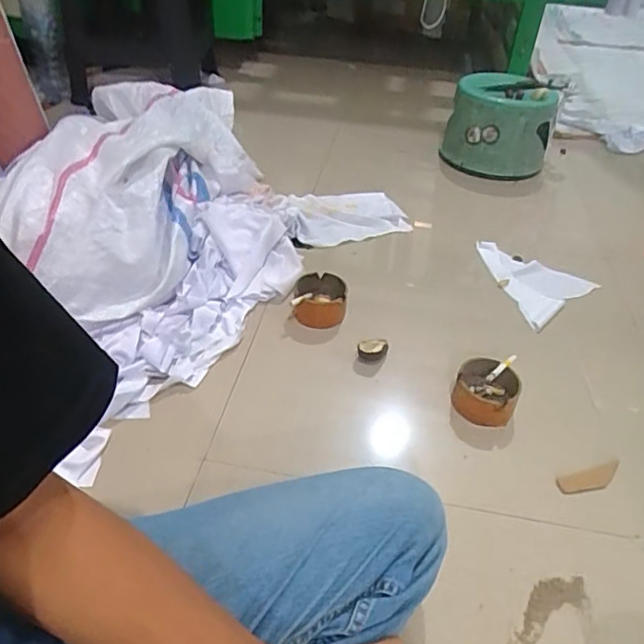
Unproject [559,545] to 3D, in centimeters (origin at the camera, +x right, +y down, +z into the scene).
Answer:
(26.2, 24.6, 61.3)

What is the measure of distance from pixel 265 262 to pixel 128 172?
0.286m

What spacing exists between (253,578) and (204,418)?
12.61 inches

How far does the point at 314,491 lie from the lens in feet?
1.633

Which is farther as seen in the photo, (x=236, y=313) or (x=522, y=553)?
(x=236, y=313)

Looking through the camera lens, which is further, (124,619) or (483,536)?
(483,536)

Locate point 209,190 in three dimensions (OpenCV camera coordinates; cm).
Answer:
(-20.7, -24.2, 102.1)

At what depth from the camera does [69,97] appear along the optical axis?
5.561 feet

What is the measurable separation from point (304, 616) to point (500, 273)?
74.0 cm

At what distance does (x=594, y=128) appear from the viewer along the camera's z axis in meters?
1.687

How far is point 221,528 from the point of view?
462 millimetres

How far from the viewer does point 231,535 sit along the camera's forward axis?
456 millimetres

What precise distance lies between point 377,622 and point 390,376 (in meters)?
0.402

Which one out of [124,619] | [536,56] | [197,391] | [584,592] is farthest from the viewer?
[536,56]

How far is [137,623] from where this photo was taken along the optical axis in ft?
1.151

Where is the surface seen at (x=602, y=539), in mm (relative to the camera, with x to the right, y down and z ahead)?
(314, 244, 623)

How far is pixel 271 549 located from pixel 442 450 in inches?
12.64

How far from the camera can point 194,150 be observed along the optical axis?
105.9cm

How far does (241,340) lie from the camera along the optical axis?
32.72 inches

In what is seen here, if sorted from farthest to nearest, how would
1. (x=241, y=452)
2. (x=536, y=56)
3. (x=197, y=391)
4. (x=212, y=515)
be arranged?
1. (x=536, y=56)
2. (x=197, y=391)
3. (x=241, y=452)
4. (x=212, y=515)

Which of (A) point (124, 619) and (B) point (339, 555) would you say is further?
(B) point (339, 555)

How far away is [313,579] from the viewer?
1.449 feet

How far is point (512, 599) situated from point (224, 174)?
32.34 inches
